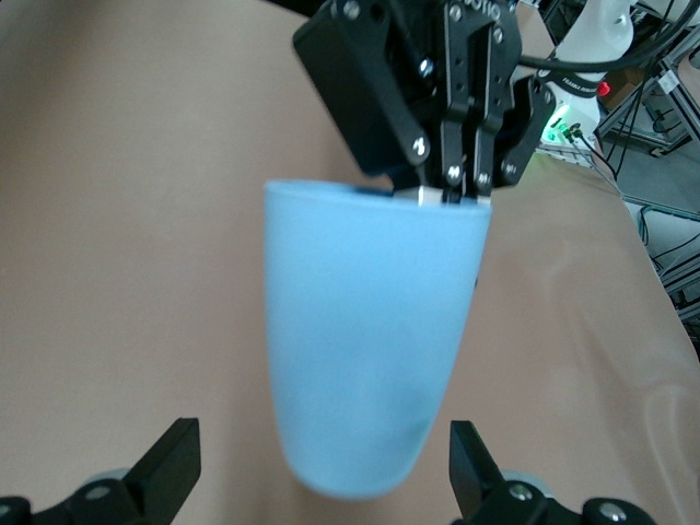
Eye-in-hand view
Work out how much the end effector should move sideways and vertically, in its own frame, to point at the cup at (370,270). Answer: 0.017 meters right, then 0.060 meters up
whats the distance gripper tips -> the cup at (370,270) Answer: about 0.064 meters
